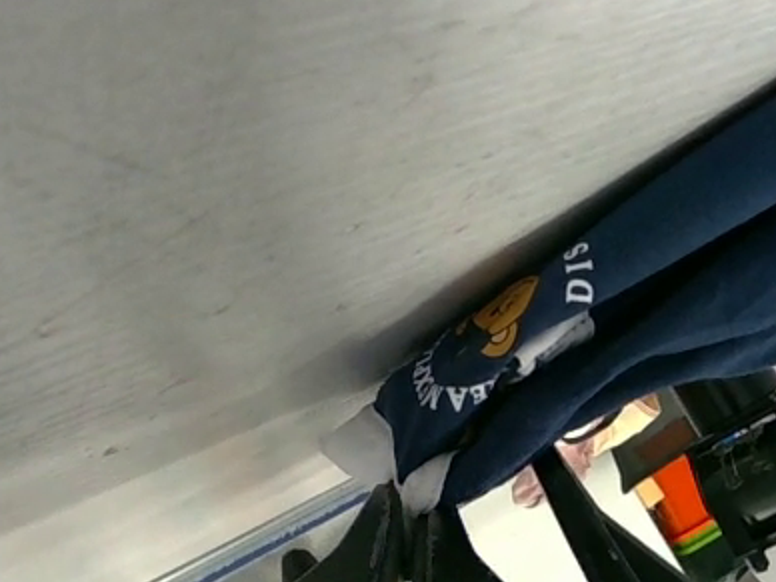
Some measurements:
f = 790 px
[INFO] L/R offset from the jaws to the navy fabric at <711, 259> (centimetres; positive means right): 5.4
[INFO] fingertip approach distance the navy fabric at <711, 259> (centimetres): 3.4
